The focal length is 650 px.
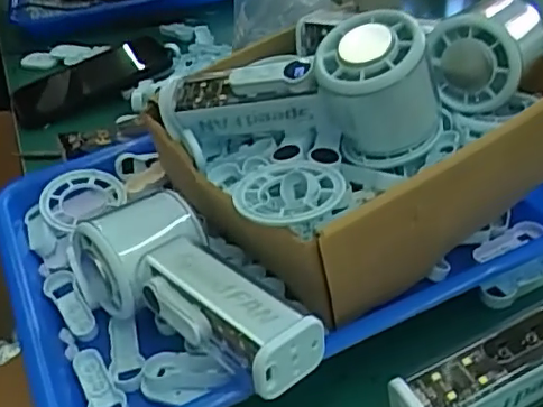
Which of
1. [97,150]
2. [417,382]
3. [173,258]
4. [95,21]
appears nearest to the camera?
[417,382]

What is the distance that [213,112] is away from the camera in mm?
377

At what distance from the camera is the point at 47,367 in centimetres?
34.3

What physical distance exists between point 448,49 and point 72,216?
0.867 ft

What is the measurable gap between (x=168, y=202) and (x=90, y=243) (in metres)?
0.050

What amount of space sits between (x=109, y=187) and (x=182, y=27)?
29.5 cm

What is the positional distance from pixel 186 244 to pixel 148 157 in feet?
0.472

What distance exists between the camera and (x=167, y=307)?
32.5 centimetres

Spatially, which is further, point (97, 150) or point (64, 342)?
point (97, 150)

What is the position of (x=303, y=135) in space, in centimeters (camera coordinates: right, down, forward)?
(1.8, -3.9, 37.4)

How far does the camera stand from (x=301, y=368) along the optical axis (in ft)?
0.976

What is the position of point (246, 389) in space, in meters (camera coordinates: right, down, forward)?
(-0.012, 0.086, 0.300)

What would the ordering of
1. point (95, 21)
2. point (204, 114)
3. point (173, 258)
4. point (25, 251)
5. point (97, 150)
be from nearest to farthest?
point (173, 258), point (204, 114), point (25, 251), point (97, 150), point (95, 21)

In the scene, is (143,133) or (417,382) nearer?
(417,382)

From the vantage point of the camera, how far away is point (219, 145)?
406mm

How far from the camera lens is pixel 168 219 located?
0.365 metres

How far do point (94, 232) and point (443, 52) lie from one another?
22.1cm

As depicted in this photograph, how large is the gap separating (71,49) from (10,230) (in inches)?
12.55

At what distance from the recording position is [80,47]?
69.0 cm

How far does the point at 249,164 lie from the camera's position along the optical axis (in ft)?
1.211

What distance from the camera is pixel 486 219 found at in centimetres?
37.6

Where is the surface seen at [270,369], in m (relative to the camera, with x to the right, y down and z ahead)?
(0.000, 0.072, 0.283)

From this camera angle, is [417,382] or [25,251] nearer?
[417,382]
